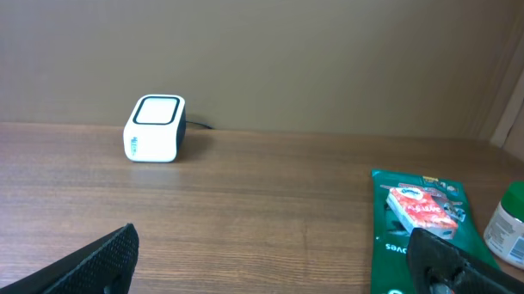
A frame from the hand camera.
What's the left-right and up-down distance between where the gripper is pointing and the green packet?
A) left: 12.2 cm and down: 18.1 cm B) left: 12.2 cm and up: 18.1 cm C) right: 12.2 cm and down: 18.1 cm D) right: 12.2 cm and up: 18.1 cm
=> C)
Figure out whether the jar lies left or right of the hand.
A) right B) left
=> A)
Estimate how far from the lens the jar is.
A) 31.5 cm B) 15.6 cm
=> A)
